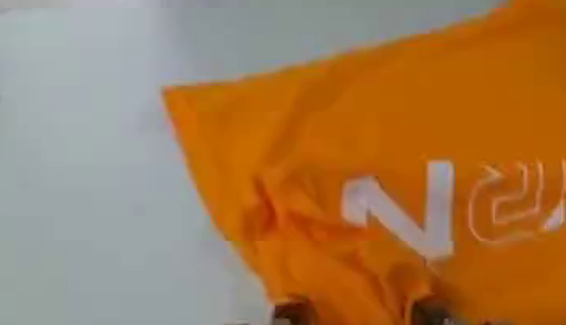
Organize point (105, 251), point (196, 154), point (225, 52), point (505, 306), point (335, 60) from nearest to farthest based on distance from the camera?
point (505, 306), point (105, 251), point (196, 154), point (335, 60), point (225, 52)

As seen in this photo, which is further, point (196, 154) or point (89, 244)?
point (196, 154)

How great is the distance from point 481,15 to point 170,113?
1.053ft

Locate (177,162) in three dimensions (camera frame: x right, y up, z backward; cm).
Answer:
(-6.8, 0.0, -35.6)

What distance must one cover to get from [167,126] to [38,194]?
9.8 centimetres

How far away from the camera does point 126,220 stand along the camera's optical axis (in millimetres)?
313

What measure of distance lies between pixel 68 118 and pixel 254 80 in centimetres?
14.2

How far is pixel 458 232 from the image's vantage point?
0.855ft

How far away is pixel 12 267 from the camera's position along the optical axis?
0.291 m

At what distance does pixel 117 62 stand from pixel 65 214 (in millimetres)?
209

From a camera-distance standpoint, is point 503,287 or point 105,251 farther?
point 105,251

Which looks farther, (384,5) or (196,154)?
(384,5)

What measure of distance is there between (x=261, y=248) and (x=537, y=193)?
150mm

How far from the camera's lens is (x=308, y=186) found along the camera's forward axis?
0.914 feet

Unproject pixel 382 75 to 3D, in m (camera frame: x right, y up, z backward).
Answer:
(0.077, 0.067, -0.409)

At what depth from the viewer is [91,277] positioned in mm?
280

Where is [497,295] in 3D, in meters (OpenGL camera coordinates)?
(0.093, -0.058, -0.223)

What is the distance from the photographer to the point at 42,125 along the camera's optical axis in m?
0.413

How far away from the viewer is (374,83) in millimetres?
401

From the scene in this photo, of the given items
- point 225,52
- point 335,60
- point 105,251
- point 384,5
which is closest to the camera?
point 105,251

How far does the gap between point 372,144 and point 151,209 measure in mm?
140

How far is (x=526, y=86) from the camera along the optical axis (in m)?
0.374

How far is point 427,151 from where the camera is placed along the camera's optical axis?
326 millimetres
